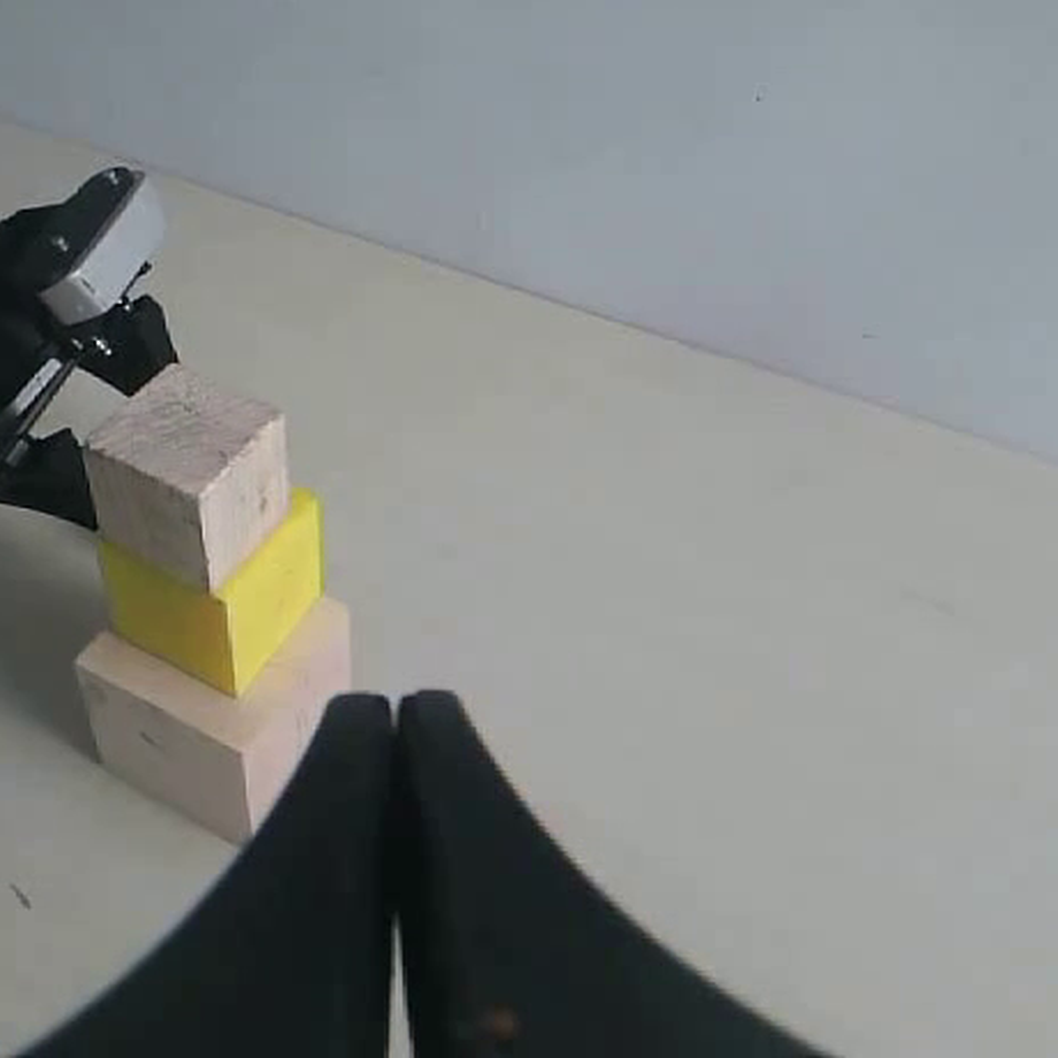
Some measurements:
> From the small wood cube at (187, 461), is the yellow cube at (224, 633) down or up in the frame?
down
> The small wood cube at (187, 461) narrower than 40 mm? Write 1 for yes and 0 for no.
0
> answer left or right: which way must the yellow cube at (224, 633) move to be horizontally centred in the image?
right
